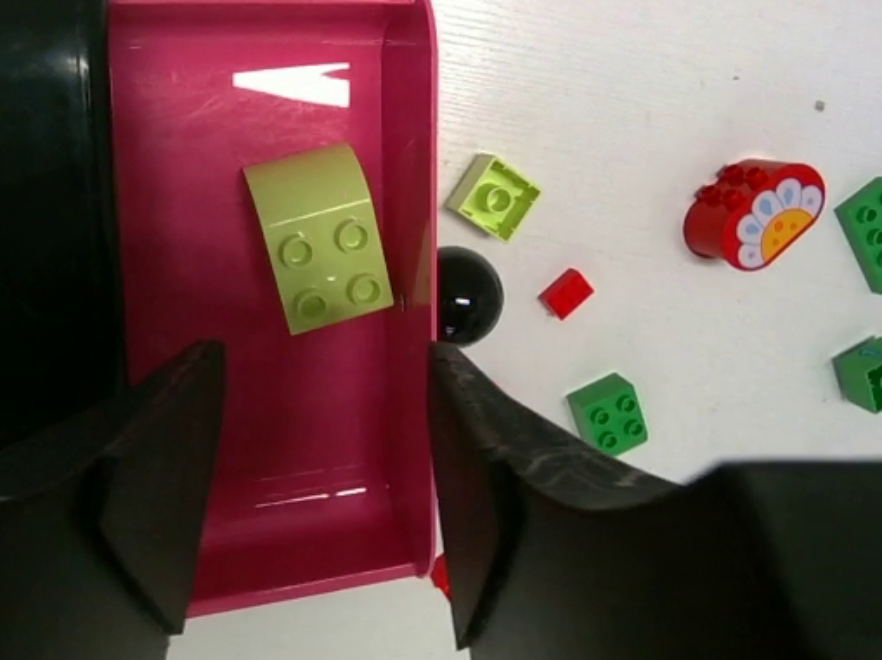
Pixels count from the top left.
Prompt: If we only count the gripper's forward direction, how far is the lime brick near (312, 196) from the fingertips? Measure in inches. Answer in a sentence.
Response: Counting only the direction the gripper points, the lime brick near (312, 196) is ahead of the jaw tips by 2 in.

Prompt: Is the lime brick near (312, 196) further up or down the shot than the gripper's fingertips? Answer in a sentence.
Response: The lime brick near (312, 196) is further up in the shot.

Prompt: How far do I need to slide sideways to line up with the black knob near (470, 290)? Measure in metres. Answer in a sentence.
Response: To be in line with the black knob near (470, 290), the fingertips should slide 0.04 m right.

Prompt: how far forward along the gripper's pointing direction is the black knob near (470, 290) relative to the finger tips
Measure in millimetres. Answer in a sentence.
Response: Looking down the gripper's axis, the fingertips are behind the black knob near (470, 290) by 39 mm.

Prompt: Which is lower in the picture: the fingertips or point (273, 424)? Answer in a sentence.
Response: In the picture, point (273, 424) appears lower than the fingertips.

